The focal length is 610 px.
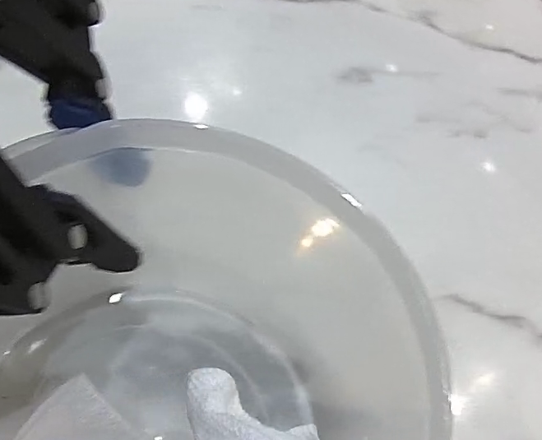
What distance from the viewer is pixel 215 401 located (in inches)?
5.34

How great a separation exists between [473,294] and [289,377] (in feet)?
0.340

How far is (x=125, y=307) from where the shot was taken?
0.236 meters

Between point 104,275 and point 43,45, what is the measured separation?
0.096 metres

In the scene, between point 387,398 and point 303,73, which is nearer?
point 387,398

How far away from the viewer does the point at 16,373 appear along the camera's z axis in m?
0.209

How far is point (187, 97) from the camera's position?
317mm

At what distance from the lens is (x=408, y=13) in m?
0.421

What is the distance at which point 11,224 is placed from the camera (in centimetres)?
14.6

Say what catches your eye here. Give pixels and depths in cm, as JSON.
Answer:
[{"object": "white cloth", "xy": [257, 439], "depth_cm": 12.5}]

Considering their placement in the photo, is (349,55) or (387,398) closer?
(387,398)

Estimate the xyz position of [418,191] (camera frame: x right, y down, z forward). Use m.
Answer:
(0.075, -0.016, 0.311)

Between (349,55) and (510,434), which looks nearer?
(510,434)

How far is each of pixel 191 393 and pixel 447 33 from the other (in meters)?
0.359

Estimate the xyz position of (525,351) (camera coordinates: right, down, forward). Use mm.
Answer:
(120, 58, 266)

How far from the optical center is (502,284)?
28.7cm

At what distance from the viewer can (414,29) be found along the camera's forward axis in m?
0.409

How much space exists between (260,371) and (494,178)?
0.184 m
